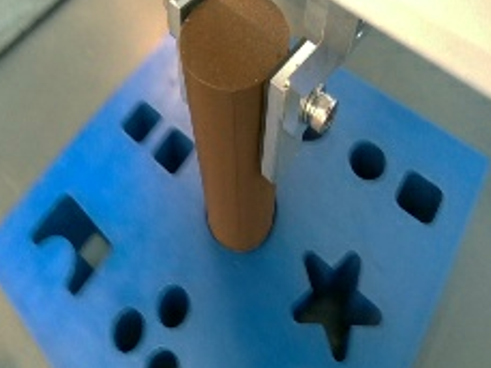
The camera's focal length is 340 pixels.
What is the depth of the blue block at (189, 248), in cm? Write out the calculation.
Real span ≈ 24.1 cm
Opposite edges: (35, 186), (420, 343)
Span in pixels = √((420 - 35)² + (343 - 186)²) = 416 px
Distance = focal length · real span / span in pixels = 340 · 24.1 / 416 = 19.7 cm
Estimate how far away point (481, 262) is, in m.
0.228
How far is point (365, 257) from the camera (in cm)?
18.6
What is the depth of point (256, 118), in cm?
12.0
